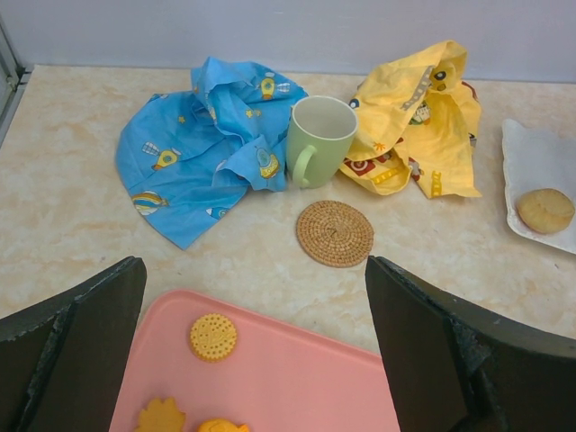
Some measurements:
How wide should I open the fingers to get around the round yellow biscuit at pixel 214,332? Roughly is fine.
Just about 46 millimetres.
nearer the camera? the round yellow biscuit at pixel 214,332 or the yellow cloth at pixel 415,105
That's the round yellow biscuit.
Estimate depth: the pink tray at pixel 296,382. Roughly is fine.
Roughly 379 millimetres from the viewpoint.
